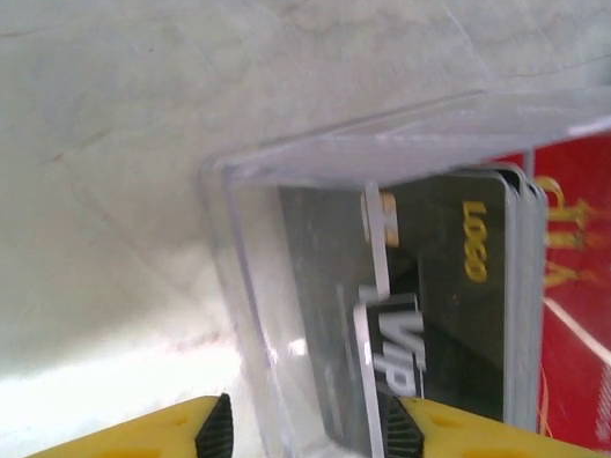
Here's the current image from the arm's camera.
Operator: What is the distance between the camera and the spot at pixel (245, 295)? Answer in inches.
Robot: ~4.9 inches
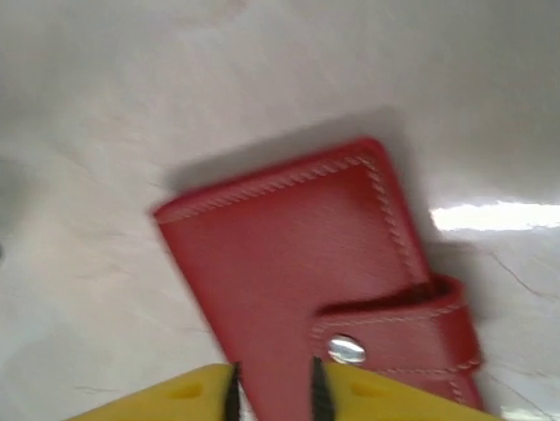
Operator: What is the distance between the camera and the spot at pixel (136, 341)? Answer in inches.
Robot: ~8.4 inches
